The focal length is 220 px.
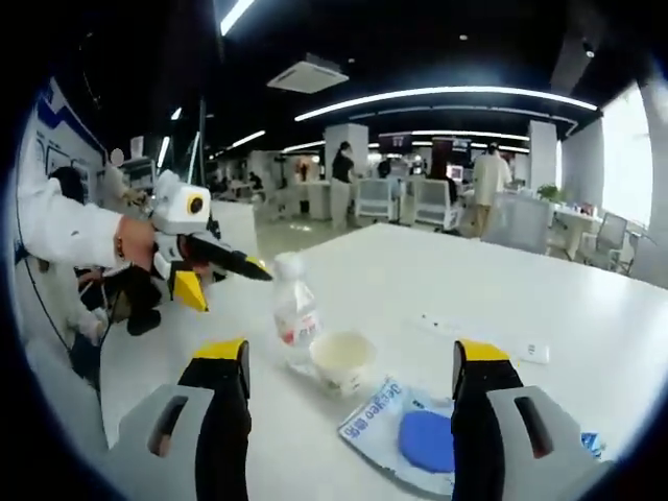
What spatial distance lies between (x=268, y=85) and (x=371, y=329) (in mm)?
3436

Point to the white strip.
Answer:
(533,353)

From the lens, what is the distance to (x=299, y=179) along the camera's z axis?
16.564 ft

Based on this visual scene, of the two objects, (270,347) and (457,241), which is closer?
(270,347)

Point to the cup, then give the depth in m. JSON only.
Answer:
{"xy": [344, 360], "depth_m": 0.215}

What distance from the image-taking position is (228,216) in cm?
169.2

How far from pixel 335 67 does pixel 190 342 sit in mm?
3334

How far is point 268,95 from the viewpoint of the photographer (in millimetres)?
3316

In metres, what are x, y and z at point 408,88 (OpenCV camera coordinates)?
(1.140, -2.837, 3.172)

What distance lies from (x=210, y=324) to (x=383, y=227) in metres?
0.84

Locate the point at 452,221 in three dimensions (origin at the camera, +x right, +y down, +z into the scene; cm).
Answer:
(125.4, -26.0, 238.2)

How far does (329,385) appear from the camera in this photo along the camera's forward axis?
219 millimetres

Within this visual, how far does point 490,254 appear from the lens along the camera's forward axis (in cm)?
66.2

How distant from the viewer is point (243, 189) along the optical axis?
4658 millimetres

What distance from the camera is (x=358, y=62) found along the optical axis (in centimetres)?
235.7

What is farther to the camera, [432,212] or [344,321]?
[432,212]

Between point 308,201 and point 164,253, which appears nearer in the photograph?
point 164,253

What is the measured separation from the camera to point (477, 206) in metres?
2.28

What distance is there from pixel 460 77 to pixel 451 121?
2.17m
